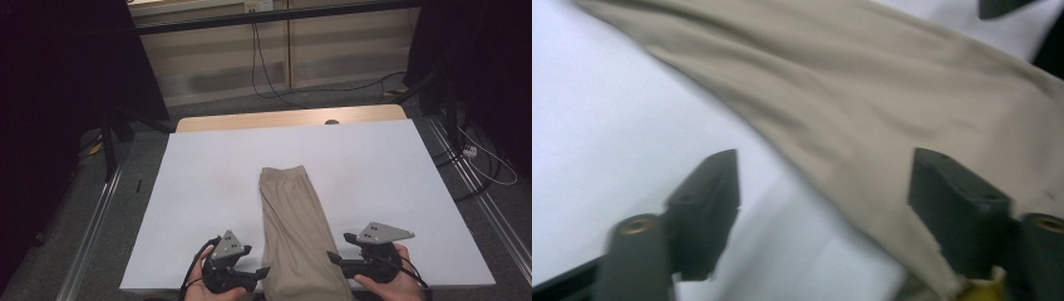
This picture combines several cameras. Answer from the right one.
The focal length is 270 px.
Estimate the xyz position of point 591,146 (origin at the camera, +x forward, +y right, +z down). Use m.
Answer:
(0.140, -0.107, -0.002)

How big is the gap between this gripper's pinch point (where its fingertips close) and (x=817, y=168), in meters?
0.025

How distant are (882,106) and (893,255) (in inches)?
3.61

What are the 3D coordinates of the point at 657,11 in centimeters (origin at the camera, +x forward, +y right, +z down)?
(18.2, -9.4, -9.3)

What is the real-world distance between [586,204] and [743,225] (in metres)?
0.077

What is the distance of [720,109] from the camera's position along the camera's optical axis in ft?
0.511

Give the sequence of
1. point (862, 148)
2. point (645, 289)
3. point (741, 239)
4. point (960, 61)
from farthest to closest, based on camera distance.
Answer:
point (960, 61) > point (862, 148) > point (741, 239) > point (645, 289)

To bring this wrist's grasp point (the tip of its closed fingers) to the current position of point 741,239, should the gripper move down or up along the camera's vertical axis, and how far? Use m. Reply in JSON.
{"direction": "down", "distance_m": 0.031}

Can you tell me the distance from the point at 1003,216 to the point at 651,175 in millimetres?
133

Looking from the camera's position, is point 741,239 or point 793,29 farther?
point 793,29

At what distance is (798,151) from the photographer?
14.3 cm

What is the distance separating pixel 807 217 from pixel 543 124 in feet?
0.477

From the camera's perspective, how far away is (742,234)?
11.9 centimetres

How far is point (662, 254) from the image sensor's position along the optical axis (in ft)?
0.185

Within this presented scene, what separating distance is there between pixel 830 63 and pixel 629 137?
0.421 ft

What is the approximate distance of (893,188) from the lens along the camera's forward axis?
0.143 metres

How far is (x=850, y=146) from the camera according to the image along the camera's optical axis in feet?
0.498

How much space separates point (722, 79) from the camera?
0.528 ft

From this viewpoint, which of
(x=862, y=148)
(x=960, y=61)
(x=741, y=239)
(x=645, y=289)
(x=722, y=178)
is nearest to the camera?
(x=645, y=289)

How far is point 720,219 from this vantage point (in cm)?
7.7

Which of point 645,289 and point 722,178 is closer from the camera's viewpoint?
point 645,289

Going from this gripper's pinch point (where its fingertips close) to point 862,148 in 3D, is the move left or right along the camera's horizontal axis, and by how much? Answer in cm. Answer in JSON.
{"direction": "right", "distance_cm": 2.7}

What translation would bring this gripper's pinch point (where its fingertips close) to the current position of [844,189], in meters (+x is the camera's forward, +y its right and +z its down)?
(0.021, 0.013, 0.012)

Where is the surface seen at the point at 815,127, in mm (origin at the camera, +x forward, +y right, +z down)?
(155, 10, -13)

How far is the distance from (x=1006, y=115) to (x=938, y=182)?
0.490ft

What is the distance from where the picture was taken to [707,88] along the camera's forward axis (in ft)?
0.531

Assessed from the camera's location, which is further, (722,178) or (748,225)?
(748,225)
